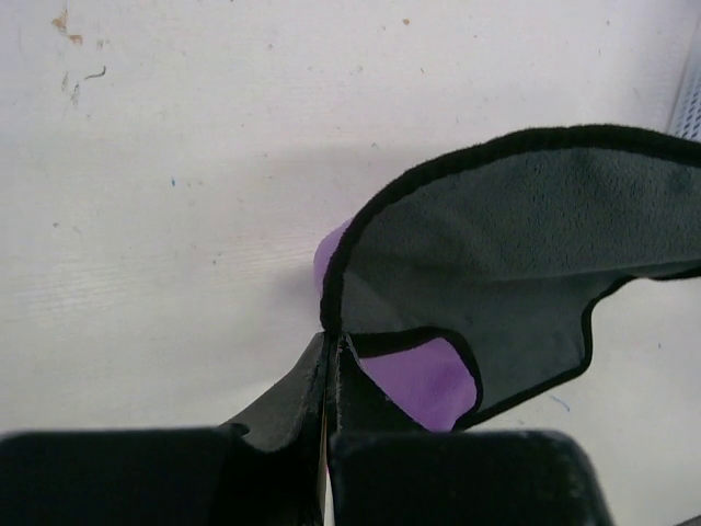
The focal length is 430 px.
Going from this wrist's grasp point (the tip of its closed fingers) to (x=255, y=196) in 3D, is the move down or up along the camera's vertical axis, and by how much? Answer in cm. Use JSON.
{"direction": "up", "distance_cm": 7.6}

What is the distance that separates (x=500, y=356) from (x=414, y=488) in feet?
1.103

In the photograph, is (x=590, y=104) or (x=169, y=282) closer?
(x=169, y=282)

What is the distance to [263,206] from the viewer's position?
31.9 centimetres

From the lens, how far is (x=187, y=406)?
11.25 inches

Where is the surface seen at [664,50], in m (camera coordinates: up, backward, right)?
(0.245, -0.481, 0.349)

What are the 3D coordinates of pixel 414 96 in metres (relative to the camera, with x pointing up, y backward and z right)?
(0.148, -0.372, 0.050)

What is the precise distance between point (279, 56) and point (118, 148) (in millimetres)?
142

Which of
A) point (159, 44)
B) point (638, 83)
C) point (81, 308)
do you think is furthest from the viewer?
point (638, 83)

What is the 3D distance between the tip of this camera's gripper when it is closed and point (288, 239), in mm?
184

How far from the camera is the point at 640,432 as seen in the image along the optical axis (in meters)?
0.400

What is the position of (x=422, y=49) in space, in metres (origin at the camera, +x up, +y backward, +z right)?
(0.195, -0.381, 0.058)

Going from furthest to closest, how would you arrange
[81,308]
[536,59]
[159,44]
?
1. [536,59]
2. [159,44]
3. [81,308]

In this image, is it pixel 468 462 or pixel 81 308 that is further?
pixel 81 308

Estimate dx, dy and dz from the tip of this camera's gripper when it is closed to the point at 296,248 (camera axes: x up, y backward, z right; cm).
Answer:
(3.8, -17.4, -3.8)

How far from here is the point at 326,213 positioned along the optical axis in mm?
334

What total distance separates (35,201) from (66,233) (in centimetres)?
2.8

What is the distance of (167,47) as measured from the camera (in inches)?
12.31

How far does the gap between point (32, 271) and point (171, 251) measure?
0.273ft

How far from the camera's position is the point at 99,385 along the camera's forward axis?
0.272 metres

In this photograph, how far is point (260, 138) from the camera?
12.80 inches

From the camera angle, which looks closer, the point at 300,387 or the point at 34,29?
the point at 300,387

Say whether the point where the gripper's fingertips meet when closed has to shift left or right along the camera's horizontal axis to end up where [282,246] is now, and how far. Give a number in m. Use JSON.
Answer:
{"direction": "left", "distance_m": 0.048}

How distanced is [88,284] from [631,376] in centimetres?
46.7

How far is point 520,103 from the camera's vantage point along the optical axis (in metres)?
0.407

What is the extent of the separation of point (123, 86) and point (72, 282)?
0.142 metres

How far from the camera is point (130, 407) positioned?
275 mm
